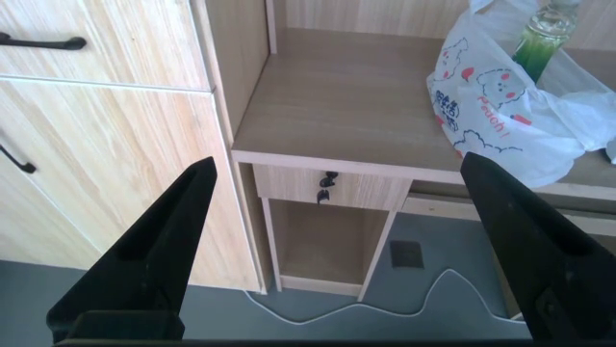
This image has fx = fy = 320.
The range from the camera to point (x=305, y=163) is 0.541 metres.
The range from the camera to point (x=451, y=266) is 1.135 metres.
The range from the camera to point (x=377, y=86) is 0.644 metres.
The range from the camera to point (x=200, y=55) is 0.428 metres.
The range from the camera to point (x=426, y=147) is 0.543 metres.
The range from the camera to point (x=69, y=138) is 0.576 metres.
